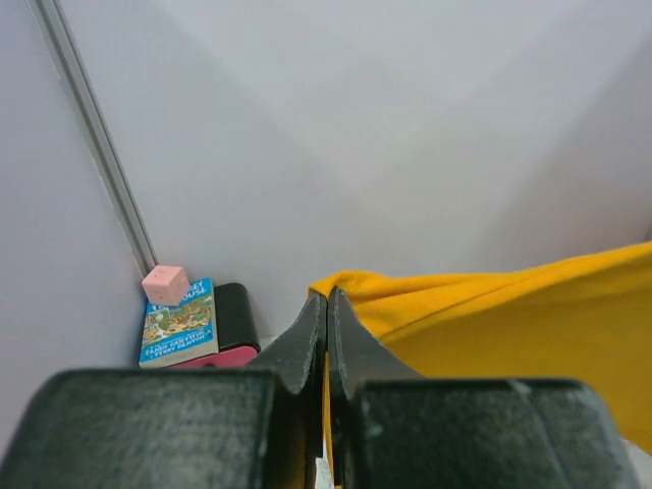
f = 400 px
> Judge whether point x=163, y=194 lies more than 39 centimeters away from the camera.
Yes.
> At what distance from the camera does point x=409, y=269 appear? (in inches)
Depth: 36.7 inches.
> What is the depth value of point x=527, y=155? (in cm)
Around 81.6 centimeters.
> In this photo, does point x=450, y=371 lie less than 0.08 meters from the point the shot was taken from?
No.
